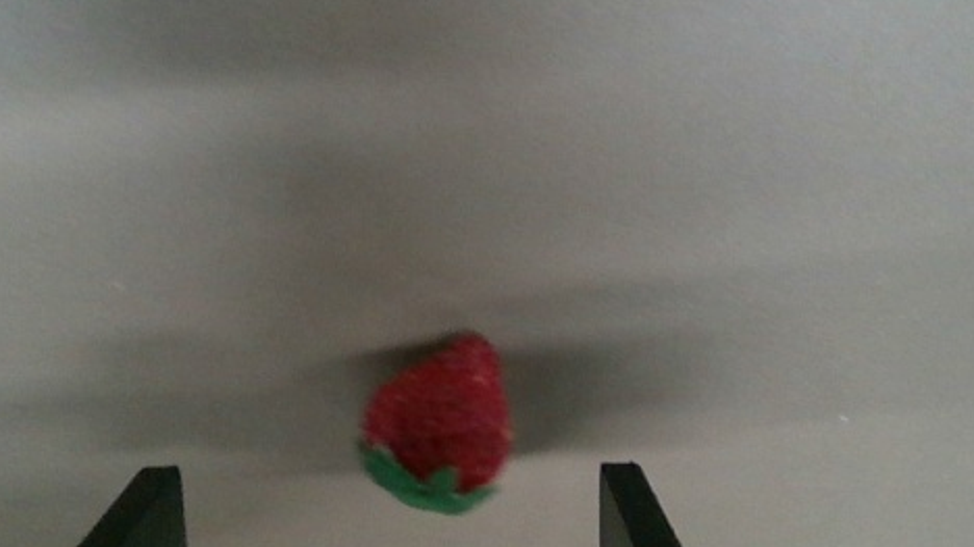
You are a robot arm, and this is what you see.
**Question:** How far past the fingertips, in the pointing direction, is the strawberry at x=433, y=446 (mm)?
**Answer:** 5 millimeters ahead.

